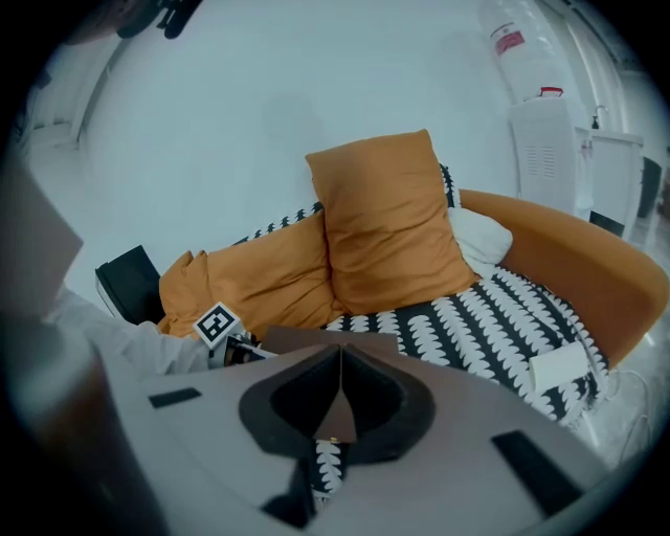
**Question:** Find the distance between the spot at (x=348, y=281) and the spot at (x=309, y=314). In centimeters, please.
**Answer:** 13.4 cm

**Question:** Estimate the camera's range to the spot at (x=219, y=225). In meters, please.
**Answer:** 0.598 m

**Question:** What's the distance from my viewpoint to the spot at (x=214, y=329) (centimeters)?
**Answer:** 19.3 cm

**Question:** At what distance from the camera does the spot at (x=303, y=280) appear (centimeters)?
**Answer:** 44.3 cm

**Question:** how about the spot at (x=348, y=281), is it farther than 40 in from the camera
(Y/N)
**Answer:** N

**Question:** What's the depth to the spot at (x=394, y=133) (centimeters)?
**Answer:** 43.3 cm

